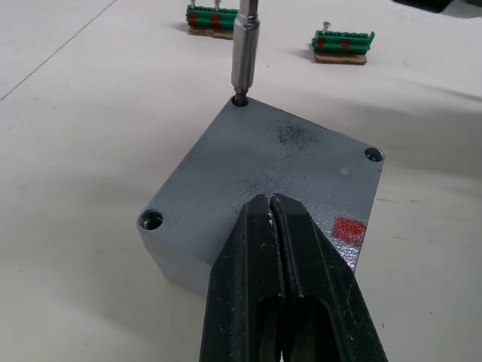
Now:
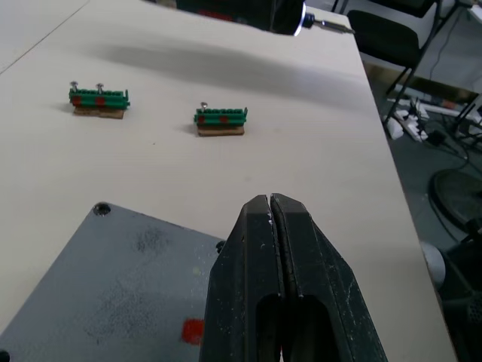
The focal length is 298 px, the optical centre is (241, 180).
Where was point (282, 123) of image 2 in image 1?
[411, 55]
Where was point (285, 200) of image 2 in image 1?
on the gripper
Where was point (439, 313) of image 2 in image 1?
out of view
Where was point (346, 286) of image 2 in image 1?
on the gripper
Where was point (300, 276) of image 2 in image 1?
on the gripper
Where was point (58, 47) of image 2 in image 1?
out of view
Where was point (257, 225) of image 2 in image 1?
on the gripper
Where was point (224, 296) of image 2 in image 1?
on the gripper
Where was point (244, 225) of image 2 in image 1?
on the gripper
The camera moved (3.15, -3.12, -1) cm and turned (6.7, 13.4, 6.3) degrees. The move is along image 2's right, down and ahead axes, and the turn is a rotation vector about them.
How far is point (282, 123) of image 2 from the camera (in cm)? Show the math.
Same point in image 1: (411, 55)
Lens distortion: small
Without the rotation = (411, 55) rotated by (-6.7, -13.4, -6.3) degrees = (313, 91)
Disparity in y = 91 - 123 = -32 px
Pixels from centre = 91 - 180 = -89 px
Depth = (focal length * move down - pixels from centre * move ahead) / disparity = (298 * (-3.12) - (-89) * (-1)) / (-32) = (-929.76 - 89) / (-32) = -1018.76 / (-32) = 31.8 cm
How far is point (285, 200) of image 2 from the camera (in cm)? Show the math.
Same point in image 1: it moves with the camera, so can't triangulate
Depth: about 8.4 cm
